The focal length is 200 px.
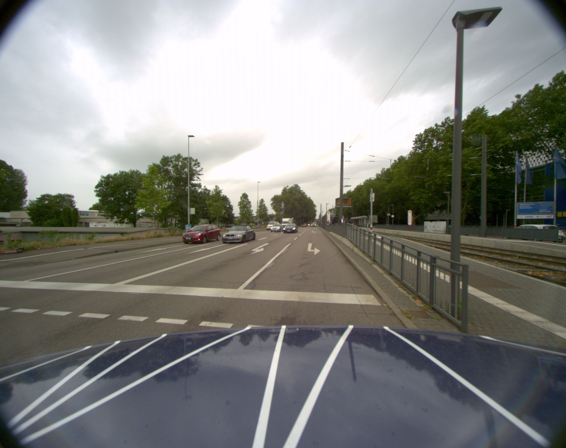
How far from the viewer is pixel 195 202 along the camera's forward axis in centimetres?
4611

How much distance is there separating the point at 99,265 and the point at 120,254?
331cm

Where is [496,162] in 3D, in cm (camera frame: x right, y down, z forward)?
(3516, -1052, 3290)

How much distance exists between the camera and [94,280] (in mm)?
6095

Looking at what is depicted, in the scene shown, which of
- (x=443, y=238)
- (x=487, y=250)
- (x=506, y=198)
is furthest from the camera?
(x=506, y=198)

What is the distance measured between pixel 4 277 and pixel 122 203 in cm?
4376

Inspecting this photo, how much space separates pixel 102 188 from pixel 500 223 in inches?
3915

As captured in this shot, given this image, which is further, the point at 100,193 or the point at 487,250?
the point at 100,193

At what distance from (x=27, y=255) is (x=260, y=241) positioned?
522 inches

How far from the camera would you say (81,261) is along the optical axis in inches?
373

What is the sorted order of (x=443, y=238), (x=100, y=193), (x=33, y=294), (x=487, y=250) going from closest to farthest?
(x=33, y=294) → (x=487, y=250) → (x=443, y=238) → (x=100, y=193)

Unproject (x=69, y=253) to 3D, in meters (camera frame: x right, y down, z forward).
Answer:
(-11.37, 1.46, 10.54)

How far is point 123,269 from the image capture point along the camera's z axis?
297 inches

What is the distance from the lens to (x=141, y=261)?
9213mm

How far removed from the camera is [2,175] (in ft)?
34.6

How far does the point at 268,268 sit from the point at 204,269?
7.79 feet

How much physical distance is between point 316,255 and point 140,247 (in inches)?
471

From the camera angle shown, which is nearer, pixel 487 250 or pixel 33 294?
pixel 33 294

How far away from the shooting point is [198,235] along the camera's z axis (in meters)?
15.1

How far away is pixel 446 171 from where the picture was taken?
30.7 m

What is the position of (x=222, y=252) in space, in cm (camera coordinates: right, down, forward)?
(-353, 150, 1136)

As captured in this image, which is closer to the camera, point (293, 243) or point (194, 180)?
point (293, 243)

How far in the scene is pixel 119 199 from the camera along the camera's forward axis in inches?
1557
